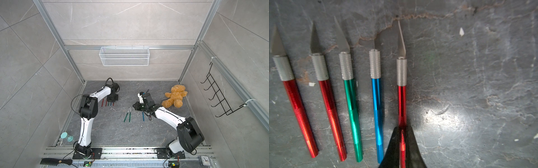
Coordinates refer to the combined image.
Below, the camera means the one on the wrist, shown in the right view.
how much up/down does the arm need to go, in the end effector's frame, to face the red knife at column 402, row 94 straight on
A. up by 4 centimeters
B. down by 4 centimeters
A.
